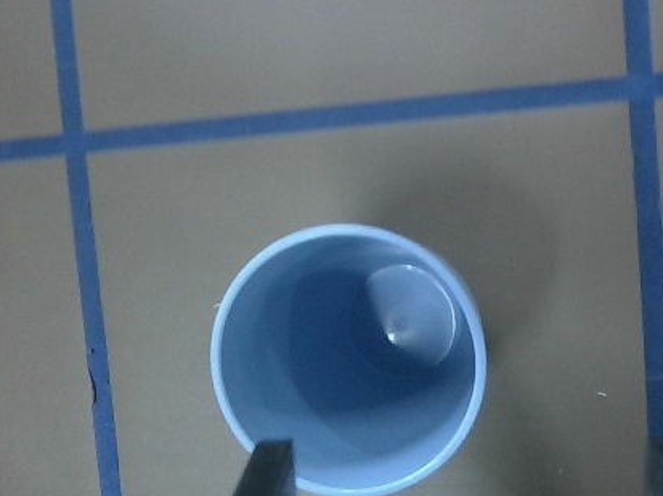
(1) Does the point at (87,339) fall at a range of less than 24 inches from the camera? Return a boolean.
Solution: True
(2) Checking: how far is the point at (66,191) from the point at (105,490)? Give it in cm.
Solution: They're about 13.4 centimetres apart.
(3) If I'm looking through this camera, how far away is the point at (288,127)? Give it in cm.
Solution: Looks like 31.9 centimetres.
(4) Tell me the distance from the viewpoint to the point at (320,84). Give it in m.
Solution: Estimated at 0.315 metres.
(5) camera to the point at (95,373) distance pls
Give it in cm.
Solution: 34.4 centimetres, roughly.
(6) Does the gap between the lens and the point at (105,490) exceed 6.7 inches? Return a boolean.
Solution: True
